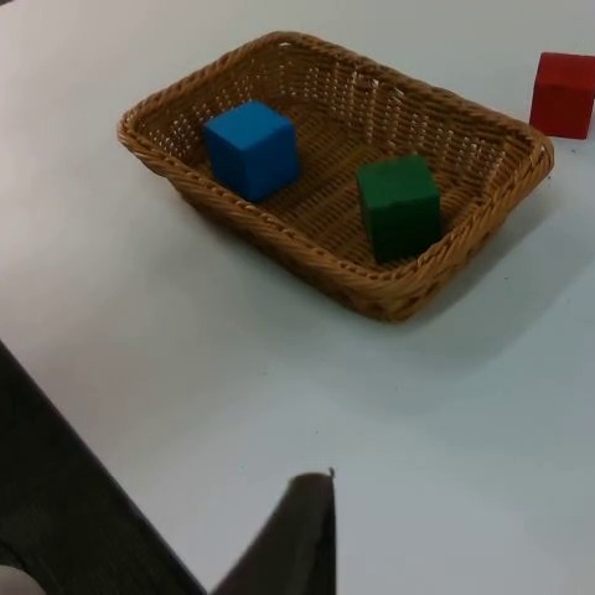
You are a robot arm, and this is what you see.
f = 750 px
Prompt: Estimate the red cube @ (564,93)'s real width, not how big it looks in the image. I need it in centimetres. Roughly is fine. Answer in a sentence.
Response: A grasp on the red cube @ (564,93) requires a jaw opening of about 5 cm.

Prompt: Could you check which is nearer to the camera, the basket @ (391,301) or the red cube @ (564,93)? Answer in a sentence.
Response: For the basket @ (391,301) versus the red cube @ (564,93), closer to the camera is the basket.

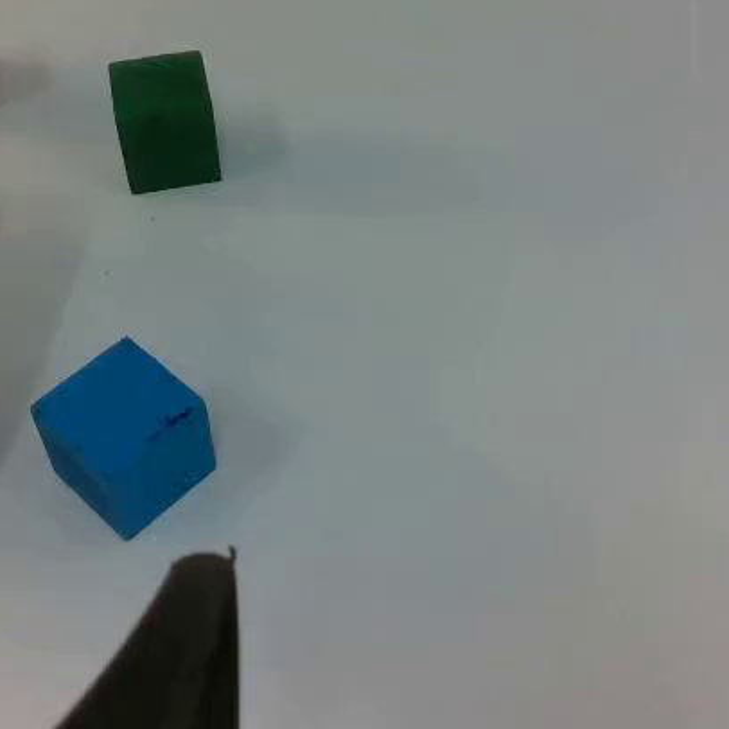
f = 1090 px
Prompt: Estimate the green cube @ (166,122)'s real width, not how big it looks in the image. I need it in centimetres. Roughly is fine. Answer in a sentence.
Response: A grasp on the green cube @ (166,122) requires a jaw opening of about 5 cm.

Prompt: Could you check which is nearer to the camera, the blue cube @ (126,433) or the green cube @ (166,122)? Answer in a sentence.
Response: For the blue cube @ (126,433) versus the green cube @ (166,122), closer to the camera is the blue cube.

